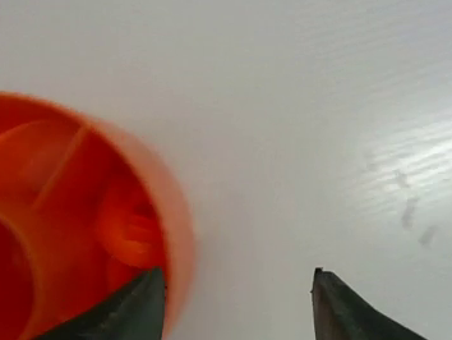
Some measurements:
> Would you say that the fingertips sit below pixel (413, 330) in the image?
no
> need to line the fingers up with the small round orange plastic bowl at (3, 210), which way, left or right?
left
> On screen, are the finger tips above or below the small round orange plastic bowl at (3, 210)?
below
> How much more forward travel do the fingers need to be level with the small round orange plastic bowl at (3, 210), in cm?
4.1 cm
